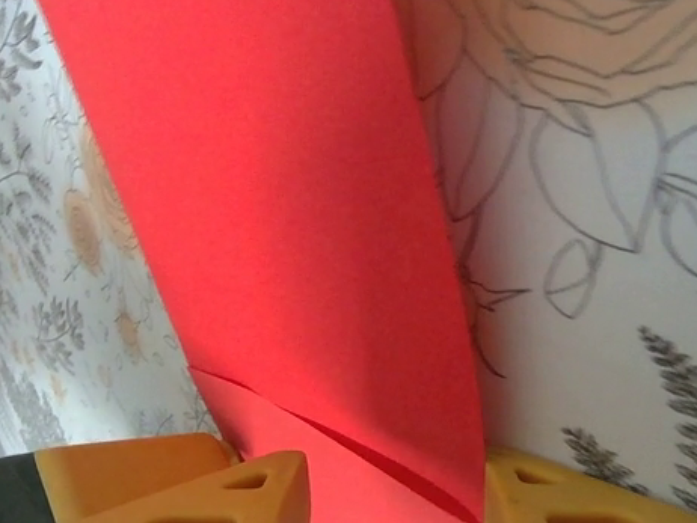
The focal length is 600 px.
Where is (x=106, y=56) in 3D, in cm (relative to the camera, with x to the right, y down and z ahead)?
(-5.1, -4.4, 12.9)

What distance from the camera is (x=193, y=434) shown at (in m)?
0.148

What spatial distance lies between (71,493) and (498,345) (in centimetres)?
9.8

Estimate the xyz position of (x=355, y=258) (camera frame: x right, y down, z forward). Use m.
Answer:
(0.001, 0.000, 0.094)

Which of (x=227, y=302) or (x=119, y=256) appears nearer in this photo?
(x=227, y=302)

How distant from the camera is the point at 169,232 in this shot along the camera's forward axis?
138mm

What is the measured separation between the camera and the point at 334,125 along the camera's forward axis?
3.49 inches

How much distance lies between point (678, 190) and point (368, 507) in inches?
3.32

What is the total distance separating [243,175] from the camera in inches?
4.27

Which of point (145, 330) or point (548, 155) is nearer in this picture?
point (548, 155)

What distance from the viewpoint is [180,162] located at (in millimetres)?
123

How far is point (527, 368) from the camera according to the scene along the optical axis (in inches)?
3.14

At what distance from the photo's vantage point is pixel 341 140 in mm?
89

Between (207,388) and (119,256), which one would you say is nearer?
(207,388)

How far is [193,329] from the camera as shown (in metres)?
0.147

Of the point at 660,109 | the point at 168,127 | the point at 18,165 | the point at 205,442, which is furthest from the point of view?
the point at 18,165

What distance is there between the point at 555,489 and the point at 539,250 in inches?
1.22

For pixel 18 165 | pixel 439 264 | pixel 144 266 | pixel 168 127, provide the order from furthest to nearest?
pixel 18 165
pixel 144 266
pixel 168 127
pixel 439 264

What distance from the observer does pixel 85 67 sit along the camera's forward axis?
0.451 ft

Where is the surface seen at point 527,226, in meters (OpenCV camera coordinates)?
(0.022, -0.004, 0.073)

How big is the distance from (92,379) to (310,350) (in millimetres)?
174

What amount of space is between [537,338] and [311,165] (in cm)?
4.4

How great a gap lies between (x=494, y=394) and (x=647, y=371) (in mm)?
24
